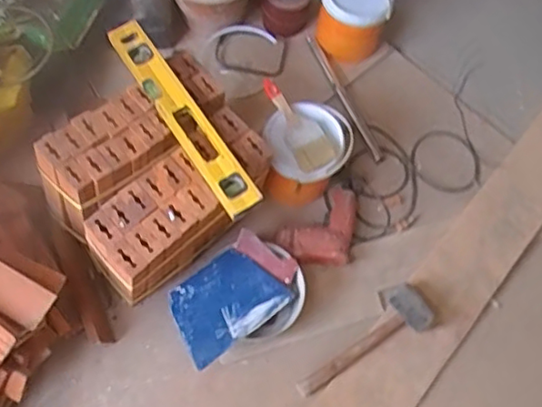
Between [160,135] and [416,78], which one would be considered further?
[416,78]

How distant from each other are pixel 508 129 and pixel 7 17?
1.135 m

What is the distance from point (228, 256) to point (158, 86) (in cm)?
33.8

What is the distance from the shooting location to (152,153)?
1.085 metres

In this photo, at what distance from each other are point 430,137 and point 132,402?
0.855 meters

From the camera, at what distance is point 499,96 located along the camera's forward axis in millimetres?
1477

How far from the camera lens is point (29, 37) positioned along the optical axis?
1.259 m

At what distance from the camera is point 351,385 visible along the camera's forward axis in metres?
1.138

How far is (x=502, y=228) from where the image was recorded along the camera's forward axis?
1.315m

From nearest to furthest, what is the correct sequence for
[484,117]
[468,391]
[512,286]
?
[468,391] < [512,286] < [484,117]

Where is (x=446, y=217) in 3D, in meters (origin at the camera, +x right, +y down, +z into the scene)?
(0.374, 0.029, 1.326)

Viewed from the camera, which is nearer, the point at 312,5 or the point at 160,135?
the point at 160,135

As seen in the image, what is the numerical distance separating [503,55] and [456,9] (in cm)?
17.3

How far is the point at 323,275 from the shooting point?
4.051 feet

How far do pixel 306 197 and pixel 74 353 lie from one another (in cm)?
55.0

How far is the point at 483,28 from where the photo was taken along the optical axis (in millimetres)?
1574

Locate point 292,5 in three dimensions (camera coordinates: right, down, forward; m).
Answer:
(0.050, -0.462, 1.444)

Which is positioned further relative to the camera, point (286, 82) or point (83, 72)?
point (286, 82)

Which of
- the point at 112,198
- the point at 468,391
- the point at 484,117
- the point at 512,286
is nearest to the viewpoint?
the point at 112,198

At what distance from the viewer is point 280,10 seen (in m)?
1.447

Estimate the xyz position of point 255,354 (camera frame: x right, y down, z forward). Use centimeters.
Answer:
(-3.0, 28.2, 115.0)

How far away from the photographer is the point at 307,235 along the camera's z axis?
1.214 m

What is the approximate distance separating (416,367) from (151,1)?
0.959 meters
